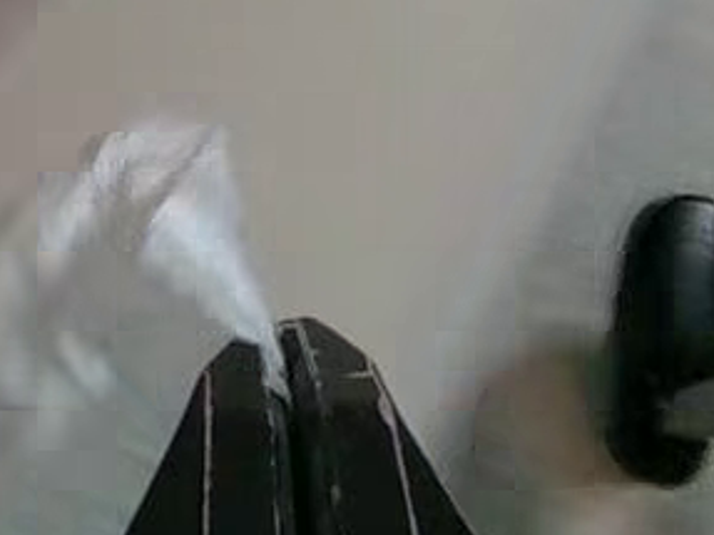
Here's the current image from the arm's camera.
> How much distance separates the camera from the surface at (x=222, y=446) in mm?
85 millimetres.
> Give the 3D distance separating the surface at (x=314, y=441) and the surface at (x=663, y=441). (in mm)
691 millimetres.
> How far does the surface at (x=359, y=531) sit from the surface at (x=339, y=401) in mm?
16 millimetres.
